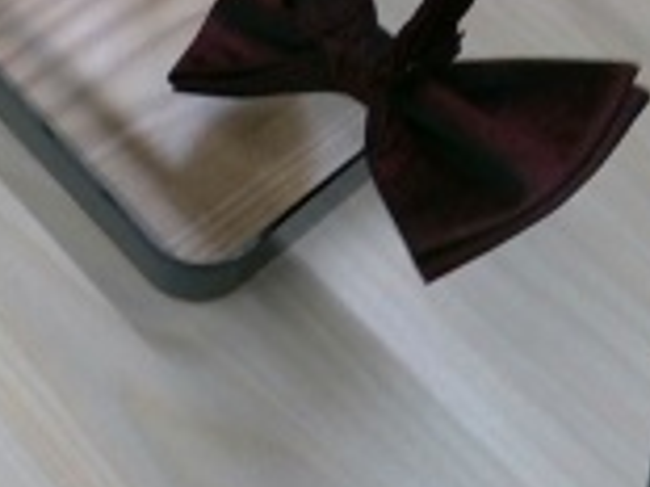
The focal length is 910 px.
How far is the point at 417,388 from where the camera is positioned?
0.889ft

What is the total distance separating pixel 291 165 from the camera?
28.6cm

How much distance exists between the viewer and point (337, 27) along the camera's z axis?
23.3 cm

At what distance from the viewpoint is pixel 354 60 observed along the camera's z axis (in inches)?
8.88

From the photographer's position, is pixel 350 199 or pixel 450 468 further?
pixel 350 199

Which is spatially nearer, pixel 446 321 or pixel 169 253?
pixel 169 253

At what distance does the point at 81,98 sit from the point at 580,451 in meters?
0.183

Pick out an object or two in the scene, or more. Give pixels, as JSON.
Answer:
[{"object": "bow tie", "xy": [438, 98]}]

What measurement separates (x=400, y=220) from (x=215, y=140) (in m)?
0.104

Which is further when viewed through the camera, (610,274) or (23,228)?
(610,274)

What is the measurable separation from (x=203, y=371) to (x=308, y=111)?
89mm

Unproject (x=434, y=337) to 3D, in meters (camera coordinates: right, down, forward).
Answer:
(0.032, 0.029, 0.279)

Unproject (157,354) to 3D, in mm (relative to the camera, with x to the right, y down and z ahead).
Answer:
(-49, 32, 261)

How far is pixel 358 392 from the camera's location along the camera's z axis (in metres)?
0.267

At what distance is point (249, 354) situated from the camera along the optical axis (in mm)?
266

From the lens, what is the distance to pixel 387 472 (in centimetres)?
25.9

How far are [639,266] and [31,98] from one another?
0.196 meters

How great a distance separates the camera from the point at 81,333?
259 mm
